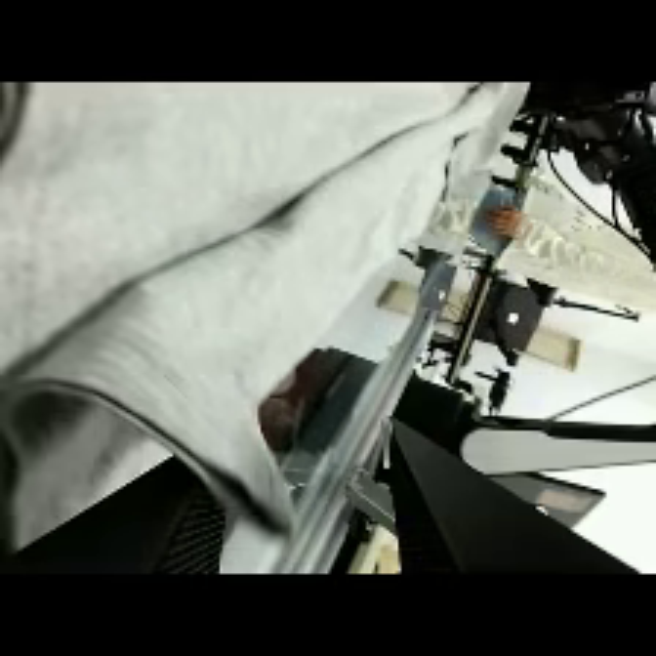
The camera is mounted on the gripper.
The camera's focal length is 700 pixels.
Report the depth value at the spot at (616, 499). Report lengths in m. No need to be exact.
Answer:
Roughly 4.05 m.
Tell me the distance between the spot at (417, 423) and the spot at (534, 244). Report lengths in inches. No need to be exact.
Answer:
Roughly 62 in.
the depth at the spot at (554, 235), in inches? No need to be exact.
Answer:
Roughly 87 in.
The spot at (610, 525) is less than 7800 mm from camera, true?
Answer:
Yes.
